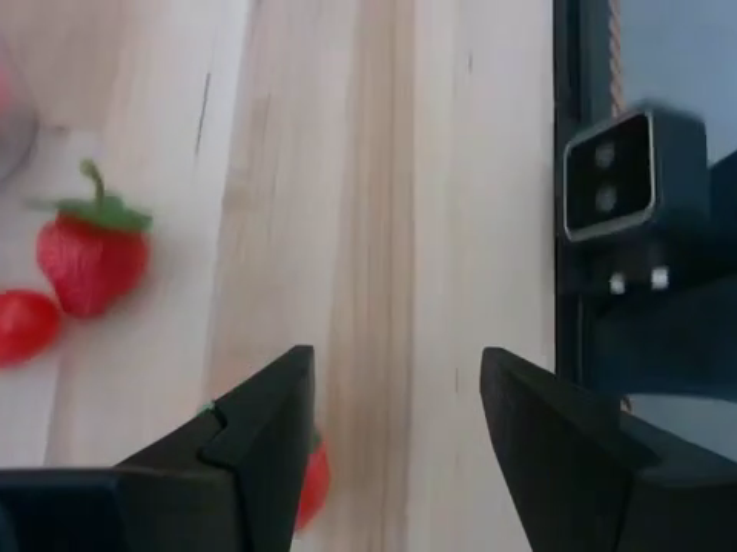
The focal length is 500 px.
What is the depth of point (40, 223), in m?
0.17
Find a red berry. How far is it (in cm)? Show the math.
Position in the image: (9, 325)
Edge pixels: (0, 292), (24, 361)
Size in pixels = √((24 − 0)² + (361 − 292)²) = 73 px
Actual size ≈ 2.2 cm
Depth = focal length × actual size ÷ size in pixels = 500 × 2.2 ÷ 73 = 15.1 cm
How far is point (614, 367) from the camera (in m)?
0.21
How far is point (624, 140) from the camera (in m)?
0.18
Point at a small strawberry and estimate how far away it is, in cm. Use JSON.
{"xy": [91, 255], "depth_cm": 14.7}
